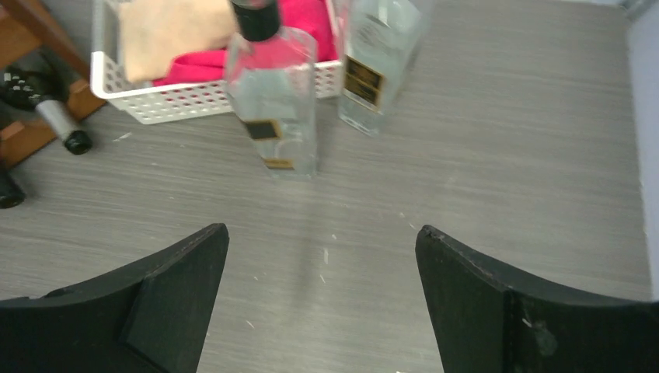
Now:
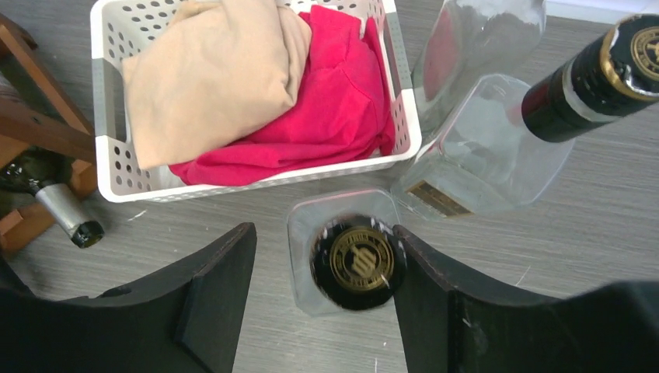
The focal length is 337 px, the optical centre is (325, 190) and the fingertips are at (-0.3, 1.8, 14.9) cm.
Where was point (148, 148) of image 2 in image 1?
[136, 64]
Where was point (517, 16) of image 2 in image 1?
out of view
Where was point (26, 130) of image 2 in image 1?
[37, 24]
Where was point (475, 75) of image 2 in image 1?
out of view
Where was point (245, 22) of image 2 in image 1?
out of view
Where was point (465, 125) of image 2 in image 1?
out of view
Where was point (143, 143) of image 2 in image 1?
[132, 61]
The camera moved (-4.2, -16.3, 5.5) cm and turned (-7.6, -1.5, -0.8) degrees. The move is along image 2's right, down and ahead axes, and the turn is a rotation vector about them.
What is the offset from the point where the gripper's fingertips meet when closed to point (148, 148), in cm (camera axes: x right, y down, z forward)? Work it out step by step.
Same point in image 1: (136, 64)
Lens distortion: small
Without the rotation = (136, 64) rotated by (7.6, 1.5, 0.8) degrees = (138, 10)
Shift in y = 10 - 148 = -138 px
Pixels from centre = 10 - 190 = -180 px
Depth = (focal length · move down - pixels from centre · move ahead) / shift = (337 · (-16.3) - (-180) · 5.5) / (-138) = (-5493.1 - (-990)) / (-138) = -4503.1 / (-138) = 32.6 cm
Right of the camera ≈ -17.2 cm
Down from the camera ≈ -4.2 cm
Offset = (right, down, depth) - fingertips = (-17.2, -4.2, 32.6) - (-0.3, 1.8, 14.9) = (-16.9, -6.0, 17.7) cm
Would closing now pinch that exact spot? no
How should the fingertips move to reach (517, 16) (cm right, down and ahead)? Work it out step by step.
Same point in image 1: out of view, so can't triangulate
Estimated depth ≈ 19.0 cm
Right of the camera ≈ 11.0 cm
Down from the camera ≈ -9.9 cm
Offset = (right, down, depth) - fingertips = (11.0, -9.9, 19.0) - (-0.3, 1.8, 14.9) = (11.3, -11.7, 4.1) cm
Would closing now pinch that exact spot? no
